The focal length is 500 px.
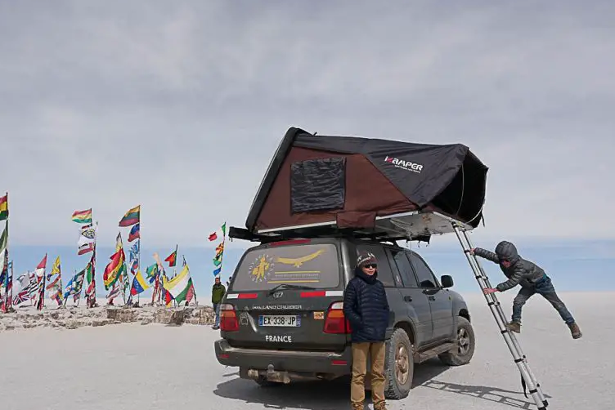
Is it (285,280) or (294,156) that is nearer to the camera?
(285,280)

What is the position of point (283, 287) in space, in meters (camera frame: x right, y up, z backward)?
(-0.29, -0.98, -5.97)

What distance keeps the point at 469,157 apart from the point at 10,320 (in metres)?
21.4

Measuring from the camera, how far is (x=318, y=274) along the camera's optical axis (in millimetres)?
5900

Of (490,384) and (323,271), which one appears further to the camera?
(490,384)

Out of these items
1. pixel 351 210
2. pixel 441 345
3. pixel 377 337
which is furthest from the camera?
pixel 441 345

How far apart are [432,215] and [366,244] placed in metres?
0.89

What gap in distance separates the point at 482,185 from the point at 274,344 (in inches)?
163

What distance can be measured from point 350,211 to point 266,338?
1.95 metres

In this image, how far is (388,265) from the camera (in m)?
6.77

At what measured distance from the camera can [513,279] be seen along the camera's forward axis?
6.43m

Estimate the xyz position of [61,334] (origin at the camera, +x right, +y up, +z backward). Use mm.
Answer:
(-7902, -4165, -15513)

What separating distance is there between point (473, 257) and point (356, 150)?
204 centimetres

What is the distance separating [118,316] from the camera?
2085 cm

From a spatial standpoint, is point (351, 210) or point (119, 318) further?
point (119, 318)

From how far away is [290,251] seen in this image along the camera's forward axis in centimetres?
625

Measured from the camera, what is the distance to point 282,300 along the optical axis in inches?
232

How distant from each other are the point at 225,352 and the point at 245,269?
3.53 ft

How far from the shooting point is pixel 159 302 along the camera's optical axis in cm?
3295

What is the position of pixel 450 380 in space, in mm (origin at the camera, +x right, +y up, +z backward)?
(2108, -2606, -7564)

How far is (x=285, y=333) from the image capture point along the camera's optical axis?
5.80 m

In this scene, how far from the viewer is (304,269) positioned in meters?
6.03

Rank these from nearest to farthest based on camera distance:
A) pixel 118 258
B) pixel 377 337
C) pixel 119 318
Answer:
pixel 377 337, pixel 119 318, pixel 118 258
